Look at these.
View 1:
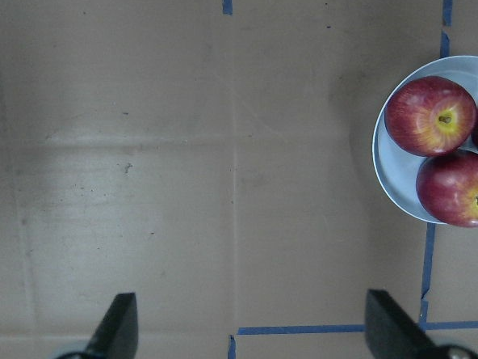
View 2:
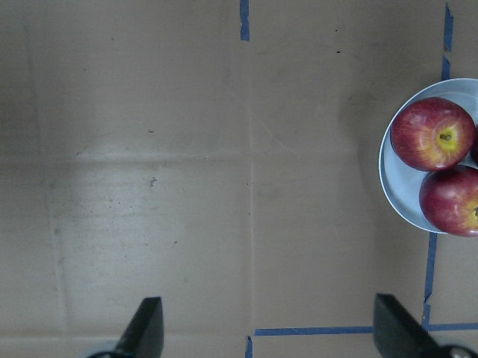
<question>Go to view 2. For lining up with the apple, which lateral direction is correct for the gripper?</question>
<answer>right</answer>
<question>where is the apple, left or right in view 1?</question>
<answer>right</answer>
